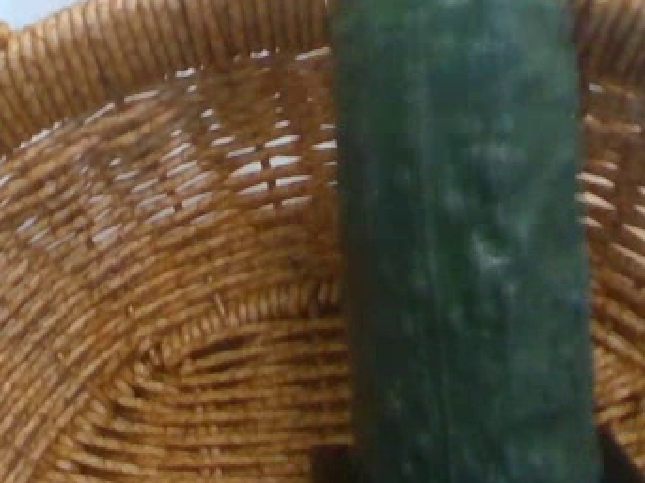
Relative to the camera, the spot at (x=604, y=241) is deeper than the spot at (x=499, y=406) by 8.4 centimeters.
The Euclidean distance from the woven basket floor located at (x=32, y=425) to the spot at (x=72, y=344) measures 2.0 centimeters.
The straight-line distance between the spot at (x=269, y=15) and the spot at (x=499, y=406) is 10.1 centimeters.
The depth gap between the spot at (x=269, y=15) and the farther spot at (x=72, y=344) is 3.6 centimeters.
